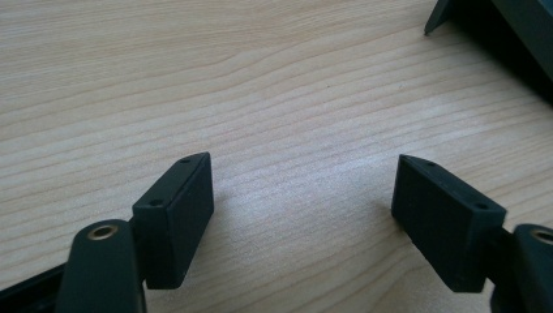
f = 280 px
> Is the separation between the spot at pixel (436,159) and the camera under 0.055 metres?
No
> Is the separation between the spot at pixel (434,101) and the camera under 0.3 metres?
Yes
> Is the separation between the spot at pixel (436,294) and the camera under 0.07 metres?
No
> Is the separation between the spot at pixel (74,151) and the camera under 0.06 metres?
No
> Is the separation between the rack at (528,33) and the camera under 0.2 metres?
Yes
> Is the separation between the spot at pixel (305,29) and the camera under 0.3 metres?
Yes
